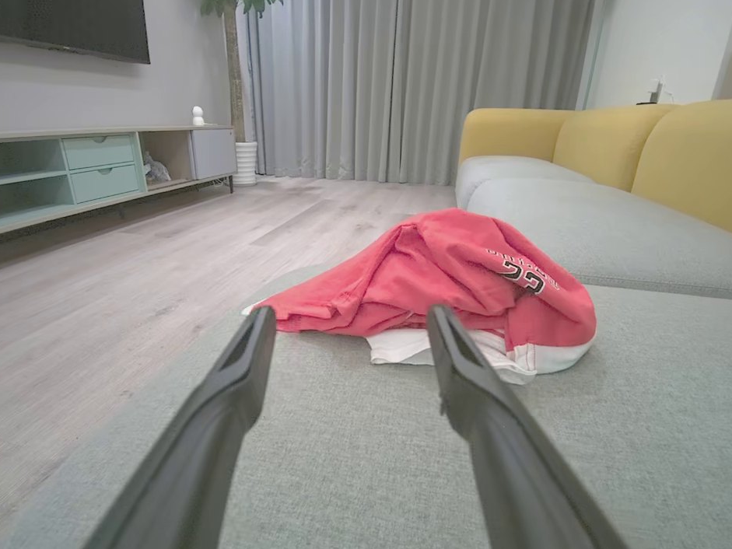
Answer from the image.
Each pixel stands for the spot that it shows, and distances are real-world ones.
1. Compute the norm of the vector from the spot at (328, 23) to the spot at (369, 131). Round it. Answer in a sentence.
distance from the spot at (328, 23) to the spot at (369, 131) is roughly 1.0 m
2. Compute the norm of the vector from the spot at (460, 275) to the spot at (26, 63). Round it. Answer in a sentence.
distance from the spot at (460, 275) to the spot at (26, 63) is roughly 2.4 m
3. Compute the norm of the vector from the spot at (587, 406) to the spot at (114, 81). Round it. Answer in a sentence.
distance from the spot at (587, 406) to the spot at (114, 81) is roughly 2.8 m
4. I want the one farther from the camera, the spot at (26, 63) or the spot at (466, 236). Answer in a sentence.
Comparing how far the spot at (26, 63) and the spot at (466, 236) are from the camera, the farther is the spot at (26, 63).
